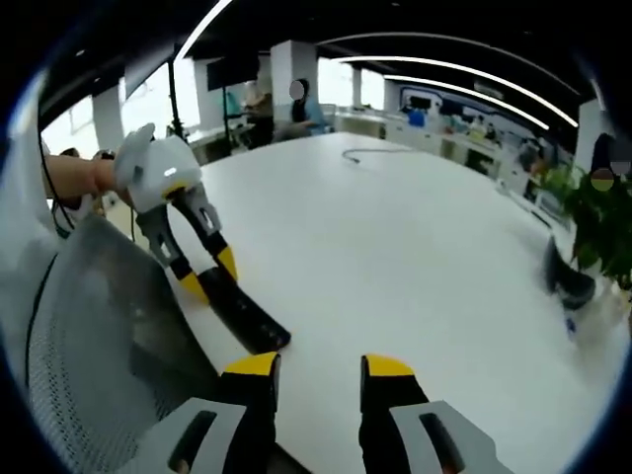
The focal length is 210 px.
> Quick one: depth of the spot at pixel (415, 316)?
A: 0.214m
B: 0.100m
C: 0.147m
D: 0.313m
A
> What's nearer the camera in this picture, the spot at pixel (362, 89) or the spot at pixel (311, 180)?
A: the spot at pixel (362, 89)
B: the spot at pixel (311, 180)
B
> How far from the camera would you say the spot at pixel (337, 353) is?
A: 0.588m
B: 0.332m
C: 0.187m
C
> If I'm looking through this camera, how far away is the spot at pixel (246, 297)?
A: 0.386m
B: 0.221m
B
